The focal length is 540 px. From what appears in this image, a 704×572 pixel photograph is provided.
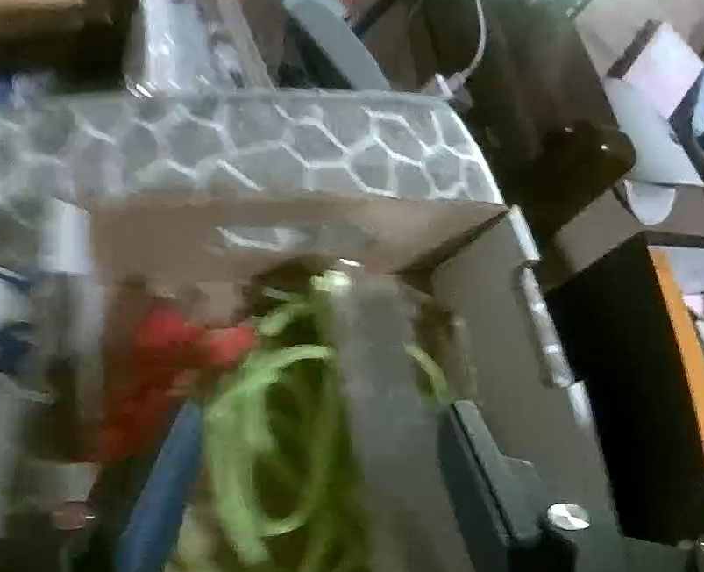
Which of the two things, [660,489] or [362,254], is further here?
[660,489]

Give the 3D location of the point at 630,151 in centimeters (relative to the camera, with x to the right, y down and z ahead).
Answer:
(26.0, -12.2, 44.4)

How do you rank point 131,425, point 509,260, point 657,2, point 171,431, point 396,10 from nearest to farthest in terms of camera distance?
point 171,431, point 131,425, point 509,260, point 396,10, point 657,2

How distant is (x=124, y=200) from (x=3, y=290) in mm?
79

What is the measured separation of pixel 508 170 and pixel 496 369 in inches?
12.49

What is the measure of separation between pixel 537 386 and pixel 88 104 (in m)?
0.24

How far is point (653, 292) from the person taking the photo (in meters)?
0.27

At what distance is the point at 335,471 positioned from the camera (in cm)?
18.3

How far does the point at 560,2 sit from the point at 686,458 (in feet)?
1.43

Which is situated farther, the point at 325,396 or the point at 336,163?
the point at 336,163

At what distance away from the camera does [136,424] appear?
0.501 feet

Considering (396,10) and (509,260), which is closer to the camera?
(509,260)

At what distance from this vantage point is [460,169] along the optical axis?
31.2cm

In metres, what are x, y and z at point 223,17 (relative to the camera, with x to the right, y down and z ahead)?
(-0.133, -0.283, 0.510)

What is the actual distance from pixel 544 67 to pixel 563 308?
255 mm

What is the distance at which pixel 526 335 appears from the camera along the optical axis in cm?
21.7

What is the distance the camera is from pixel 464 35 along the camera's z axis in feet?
1.85

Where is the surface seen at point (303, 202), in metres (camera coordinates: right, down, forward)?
(-0.016, -0.029, 0.184)

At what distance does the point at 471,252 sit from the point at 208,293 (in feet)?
0.38

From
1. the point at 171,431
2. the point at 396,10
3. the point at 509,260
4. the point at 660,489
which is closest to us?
the point at 171,431

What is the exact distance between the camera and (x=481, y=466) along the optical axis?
94 mm

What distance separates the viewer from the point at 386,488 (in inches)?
6.49

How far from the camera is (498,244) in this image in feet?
0.75
